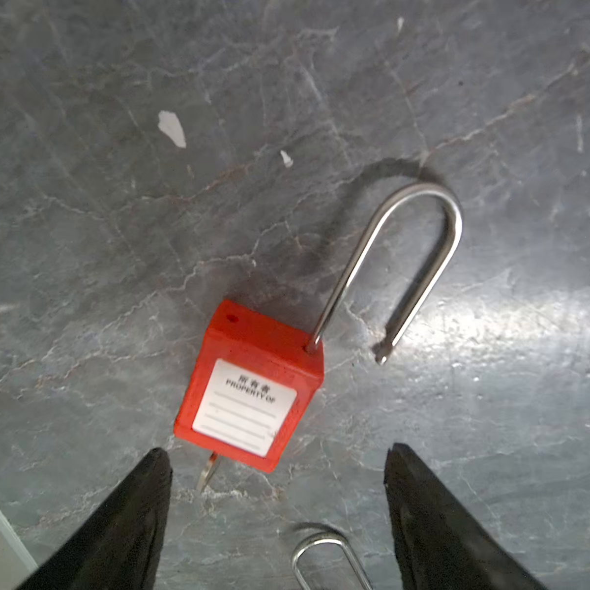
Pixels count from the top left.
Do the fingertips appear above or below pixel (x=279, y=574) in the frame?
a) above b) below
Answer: a)
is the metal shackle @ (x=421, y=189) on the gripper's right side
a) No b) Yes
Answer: b)
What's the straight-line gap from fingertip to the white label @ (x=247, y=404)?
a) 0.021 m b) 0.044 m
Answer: a)
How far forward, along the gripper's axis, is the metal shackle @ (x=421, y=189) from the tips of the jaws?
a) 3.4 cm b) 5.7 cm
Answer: a)
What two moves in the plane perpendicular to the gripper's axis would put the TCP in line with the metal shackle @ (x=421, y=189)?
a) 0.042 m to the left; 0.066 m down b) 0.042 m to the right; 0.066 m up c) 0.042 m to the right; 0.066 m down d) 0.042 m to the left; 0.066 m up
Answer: b)
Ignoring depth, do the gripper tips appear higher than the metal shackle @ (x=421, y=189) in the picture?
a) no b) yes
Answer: a)
